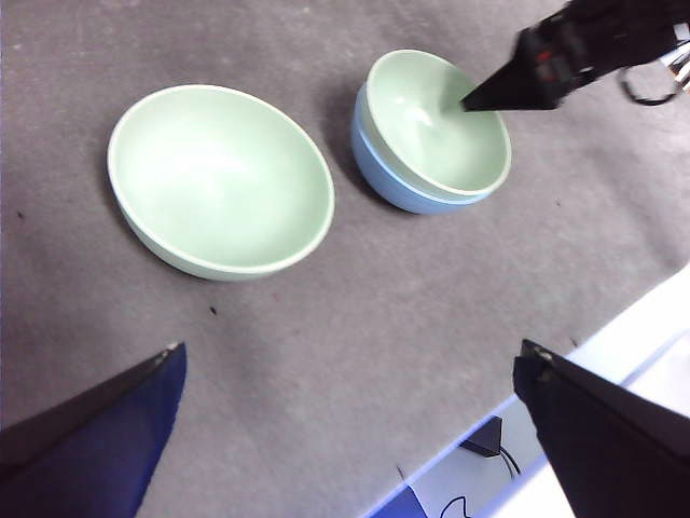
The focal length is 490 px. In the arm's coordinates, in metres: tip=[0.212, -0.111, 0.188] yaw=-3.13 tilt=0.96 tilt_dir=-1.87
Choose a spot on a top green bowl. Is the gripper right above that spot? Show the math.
Top green bowl: at (451, 151)
Going straight down, the gripper lands at: (225, 464)
Error right in the image ≈ 0.175 m
Error up in the image ≈ 0.285 m
Image right, in the arm's axes = (cos(yaw), sin(yaw)) = (cos(-3.13), sin(-3.13)) = (-1.000, -0.012)
Image up, in the arm's axes = (-sin(yaw), cos(yaw)) = (0.012, -1.000)
Move = error right × image right + error up × image up = 0.175 × (-1.000, -0.012) + 0.285 × (0.012, -1.000) = (-0.172, -0.287) m
New position = tip + move = (0.212, -0.111) + (-0.172, -0.287) = (0.040, -0.398) m
Distance to move = √((-0.172)² + (-0.287)²) = 0.335 m
Lined up (within 0.02 m)? 0.335 ≥ 0.02, so no
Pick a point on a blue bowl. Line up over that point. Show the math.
Blue bowl: at (391, 188)
Going straight down, the gripper lands at: (225, 464)
Error right in the image ≈ 0.101 m
Error up in the image ≈ 0.208 m
Image right, in the arm's axes = (cos(yaw), sin(yaw)) = (cos(-3.13), sin(-3.13)) = (-1.000, -0.012)
Image up, in the arm's axes = (-sin(yaw), cos(yaw)) = (0.012, -1.000)
Move = error right × image right + error up × image up = 0.101 × (-1.000, -0.012) + 0.208 × (0.012, -1.000) = (-0.099, -0.209) m
New position = tip + move = (0.212, -0.111) + (-0.099, -0.209) = (0.113, -0.320) m
Distance to move = √((-0.099)² + (-0.209)²) = 0.231 m
Lined up to begin with (within 0.02 m)? 0.231 ≥ 0.02, so no
